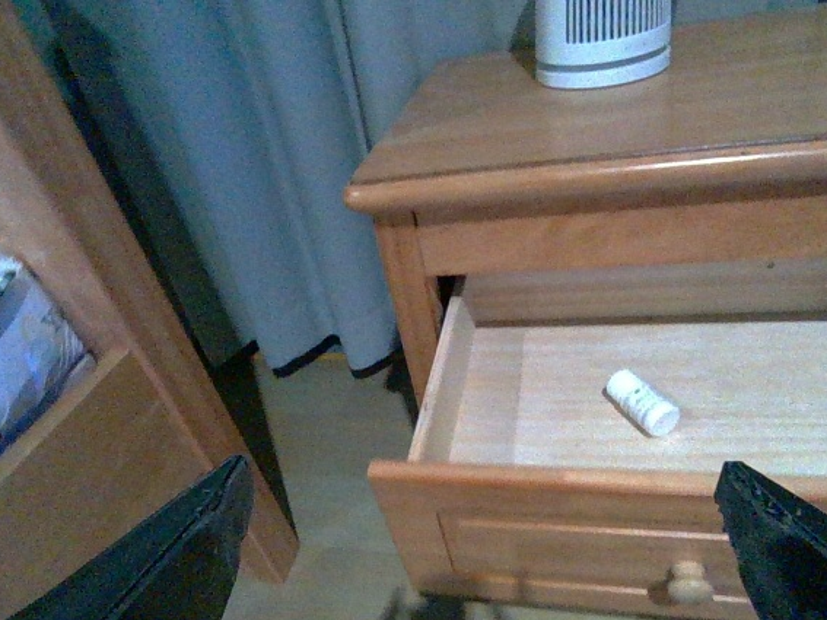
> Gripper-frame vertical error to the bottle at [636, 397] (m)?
The gripper should go 0.183 metres down.
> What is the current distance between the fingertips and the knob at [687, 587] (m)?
Something like 0.284 metres.
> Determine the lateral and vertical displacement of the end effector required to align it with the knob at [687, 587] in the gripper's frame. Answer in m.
Shift 0.137 metres right and 0.206 metres down.
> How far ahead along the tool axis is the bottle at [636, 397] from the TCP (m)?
Estimated 0.299 metres.
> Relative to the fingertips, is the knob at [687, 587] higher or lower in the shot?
In the shot, the knob at [687, 587] appears lower than the fingertips.
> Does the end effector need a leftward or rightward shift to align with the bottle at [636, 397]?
The answer is right.
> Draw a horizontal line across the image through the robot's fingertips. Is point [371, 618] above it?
No.
